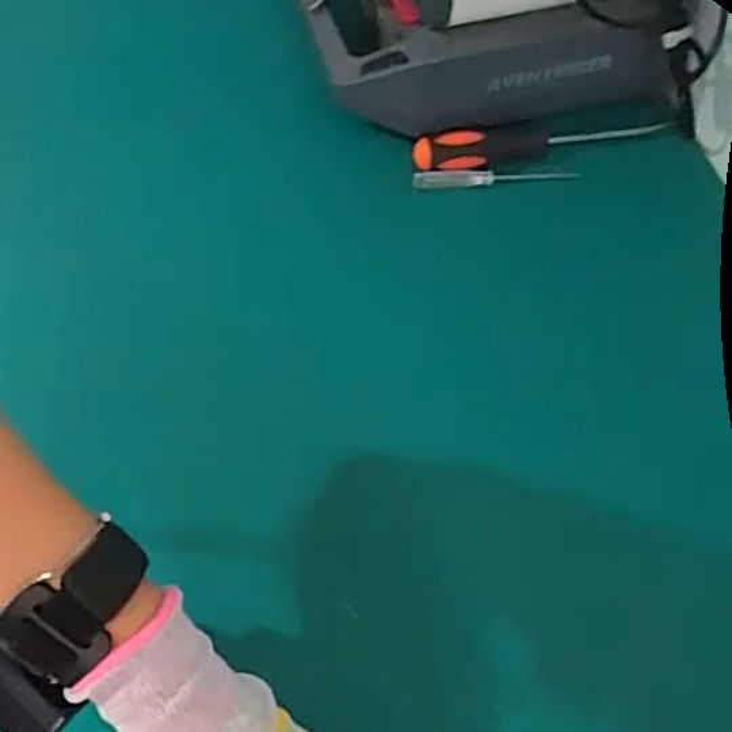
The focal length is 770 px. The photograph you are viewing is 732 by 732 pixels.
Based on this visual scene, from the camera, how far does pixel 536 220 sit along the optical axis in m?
0.572

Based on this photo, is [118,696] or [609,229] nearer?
[118,696]

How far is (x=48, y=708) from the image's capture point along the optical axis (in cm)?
29.4

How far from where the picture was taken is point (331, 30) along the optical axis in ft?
1.966

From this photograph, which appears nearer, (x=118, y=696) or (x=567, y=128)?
(x=118, y=696)

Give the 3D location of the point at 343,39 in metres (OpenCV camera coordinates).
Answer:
(-0.018, -0.257, 0.603)

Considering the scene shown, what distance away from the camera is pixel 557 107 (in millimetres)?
528

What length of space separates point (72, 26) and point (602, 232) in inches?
19.97

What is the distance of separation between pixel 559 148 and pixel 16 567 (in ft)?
1.439

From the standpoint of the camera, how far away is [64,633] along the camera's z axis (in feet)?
0.860

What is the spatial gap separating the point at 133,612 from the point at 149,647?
0.014 meters

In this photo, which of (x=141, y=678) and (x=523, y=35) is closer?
(x=141, y=678)

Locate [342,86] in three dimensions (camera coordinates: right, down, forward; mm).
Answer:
(-16, -191, 523)

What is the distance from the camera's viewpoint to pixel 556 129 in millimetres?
534

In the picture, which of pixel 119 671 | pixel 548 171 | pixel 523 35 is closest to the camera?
pixel 119 671

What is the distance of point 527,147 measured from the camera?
0.532 metres

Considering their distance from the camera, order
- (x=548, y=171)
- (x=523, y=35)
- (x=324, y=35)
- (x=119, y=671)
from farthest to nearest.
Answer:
(x=324, y=35)
(x=548, y=171)
(x=523, y=35)
(x=119, y=671)

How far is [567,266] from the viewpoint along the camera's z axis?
0.600 meters

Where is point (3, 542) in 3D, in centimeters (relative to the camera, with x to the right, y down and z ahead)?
(-12.4, 6.0, 26.1)

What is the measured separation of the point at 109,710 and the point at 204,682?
0.110 ft

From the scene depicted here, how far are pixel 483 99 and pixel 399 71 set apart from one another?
61mm

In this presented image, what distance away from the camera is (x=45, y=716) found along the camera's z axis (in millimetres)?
294

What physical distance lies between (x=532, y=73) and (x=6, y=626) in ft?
1.442
